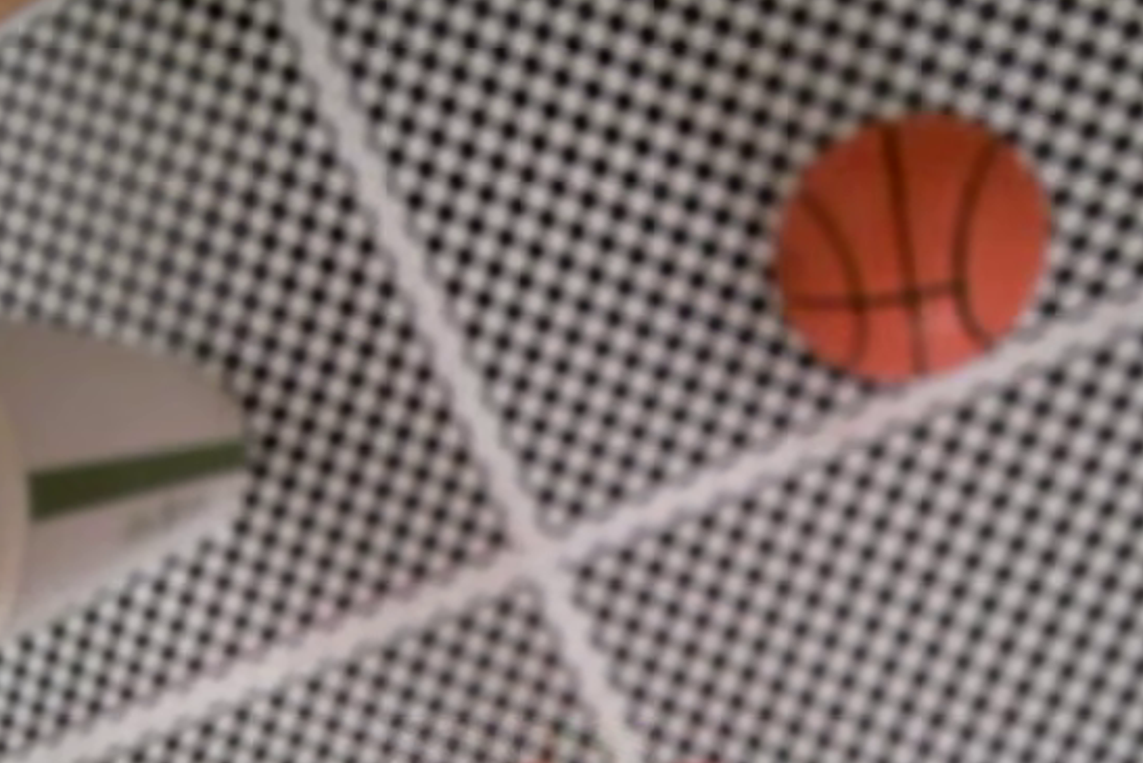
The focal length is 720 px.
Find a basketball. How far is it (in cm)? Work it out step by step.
Pixel: (910, 245)
Endpoints: (912, 116), (912, 377)
Size in the image = 377 - 116 = 261 px
Actual size ~ 5.7 cm
Depth = focal length * actual size / size in the image = 720 * 5.7 / 261 = 15.7 cm
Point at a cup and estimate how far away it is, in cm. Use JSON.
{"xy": [90, 460], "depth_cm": 15.3}
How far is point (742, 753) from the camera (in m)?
0.232
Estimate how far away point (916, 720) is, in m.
0.228
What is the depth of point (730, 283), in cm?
21.5
